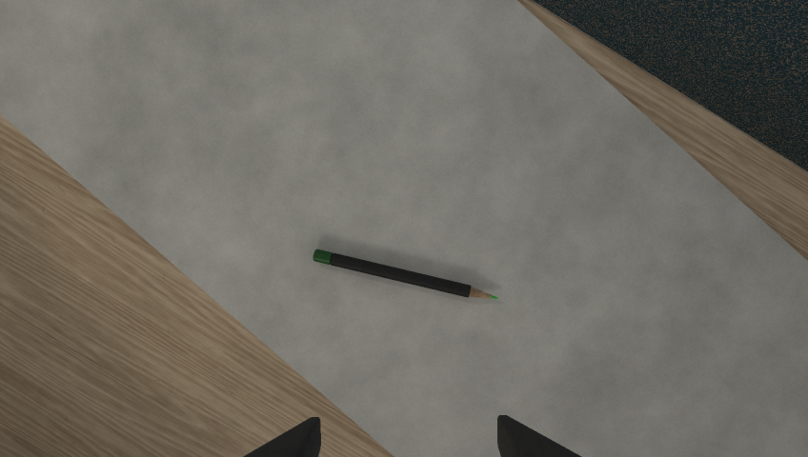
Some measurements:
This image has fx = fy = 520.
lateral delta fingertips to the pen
left by 0.5 cm
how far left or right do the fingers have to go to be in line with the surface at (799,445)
right by 25.7 cm
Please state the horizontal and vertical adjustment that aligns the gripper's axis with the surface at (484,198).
right by 5.0 cm / up by 5.7 cm
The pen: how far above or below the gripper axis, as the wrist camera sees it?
up by 0.9 cm
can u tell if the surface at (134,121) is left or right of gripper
left
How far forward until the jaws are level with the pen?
19.4 cm
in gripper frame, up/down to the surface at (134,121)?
up by 10.7 cm
